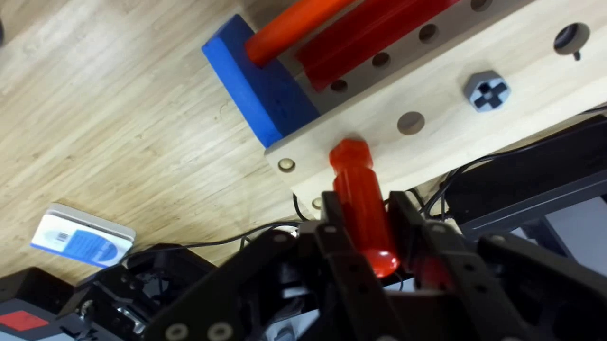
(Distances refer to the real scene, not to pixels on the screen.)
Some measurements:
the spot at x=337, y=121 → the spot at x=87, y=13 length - 216 millimetres
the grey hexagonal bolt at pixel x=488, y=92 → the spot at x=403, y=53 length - 126 millimetres
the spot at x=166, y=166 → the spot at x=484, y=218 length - 340 millimetres
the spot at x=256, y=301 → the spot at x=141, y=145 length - 300 millimetres
